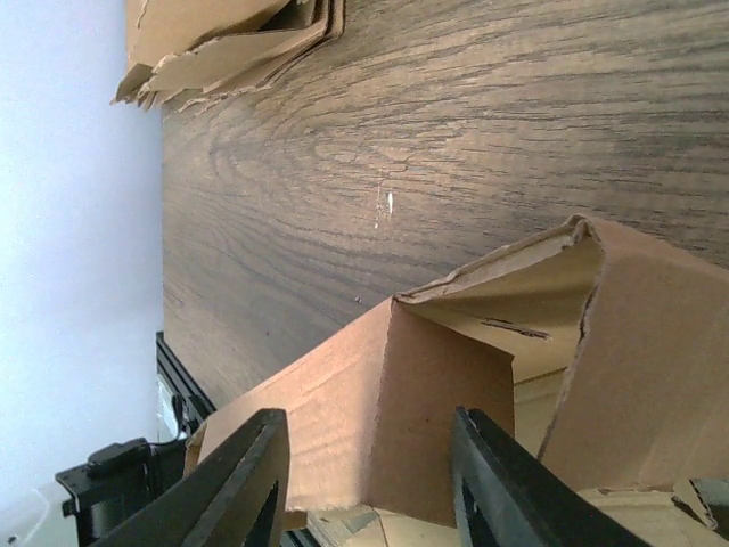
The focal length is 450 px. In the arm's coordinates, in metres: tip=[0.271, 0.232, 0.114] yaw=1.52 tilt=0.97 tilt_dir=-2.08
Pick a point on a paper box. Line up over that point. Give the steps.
Paper box: at (629, 399)
Where the gripper would land: (378, 431)
Error right in the image ≈ 0.037 m
Error up in the image ≈ 0.011 m
Image right, in the arm's axes = (cos(yaw), sin(yaw)) = (cos(1.52), sin(1.52)) = (0.051, 0.999)
Image up, in the arm's axes = (-sin(yaw), cos(yaw)) = (-0.999, 0.051)
Move = error right × image right + error up × image up = 0.037 × (0.051, 0.999) + 0.011 × (-0.999, 0.051) = (-0.009, 0.038) m
Goal = tip + move = (0.271, 0.232) + (-0.009, 0.038) = (0.262, 0.270) m
Length of the move = √((-0.009)² + 0.038²) = 0.039 m
Lined up before the move (within 0.02 m)? 0.039 ≥ 0.02, so no
